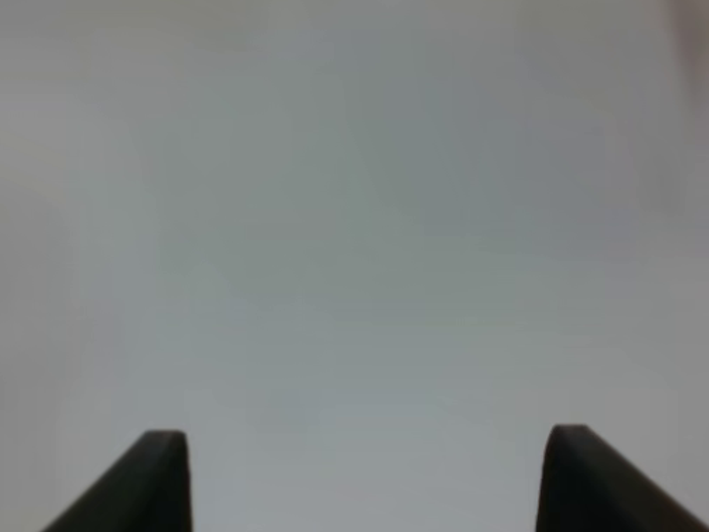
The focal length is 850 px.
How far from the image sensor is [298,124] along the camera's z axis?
0.759 feet

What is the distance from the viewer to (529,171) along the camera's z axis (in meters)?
0.23

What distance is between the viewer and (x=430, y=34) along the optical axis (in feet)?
0.77

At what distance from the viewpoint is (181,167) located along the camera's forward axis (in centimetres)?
22.9

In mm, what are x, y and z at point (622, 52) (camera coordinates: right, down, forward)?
(73, -58, 237)

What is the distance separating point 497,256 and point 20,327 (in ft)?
0.42

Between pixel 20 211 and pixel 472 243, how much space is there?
120 mm

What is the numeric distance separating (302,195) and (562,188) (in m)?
0.07

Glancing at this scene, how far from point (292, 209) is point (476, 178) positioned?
5.1 centimetres

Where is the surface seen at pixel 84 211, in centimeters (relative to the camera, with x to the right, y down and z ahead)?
(-7.2, -1.5, 22.6)

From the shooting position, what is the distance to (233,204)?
0.23 metres

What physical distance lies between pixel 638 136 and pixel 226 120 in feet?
0.37

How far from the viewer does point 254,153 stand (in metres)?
0.23

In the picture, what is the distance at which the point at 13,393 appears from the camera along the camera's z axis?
22.0 cm

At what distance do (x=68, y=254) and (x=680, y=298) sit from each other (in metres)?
0.16

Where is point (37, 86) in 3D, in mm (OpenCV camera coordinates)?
(-85, -48, 229)

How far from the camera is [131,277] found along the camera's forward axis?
8.86 inches

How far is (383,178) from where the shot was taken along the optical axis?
23.1 centimetres
